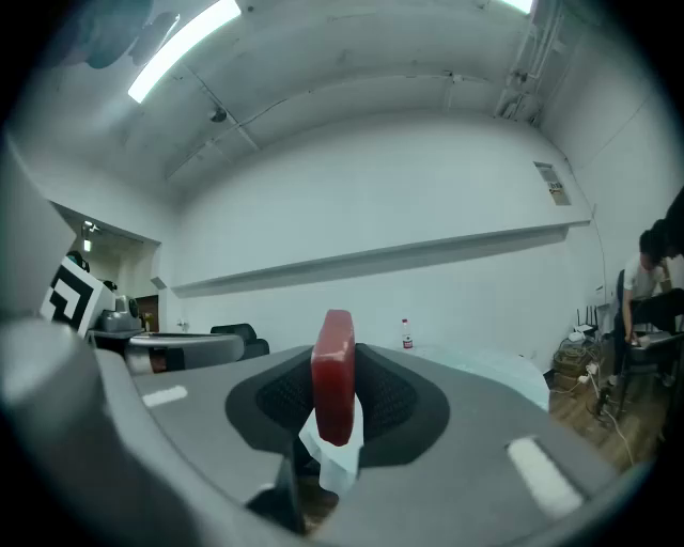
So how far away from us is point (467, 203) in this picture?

104.6 cm.

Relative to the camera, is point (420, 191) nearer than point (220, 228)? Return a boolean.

True

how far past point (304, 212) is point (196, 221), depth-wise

39.3 cm.

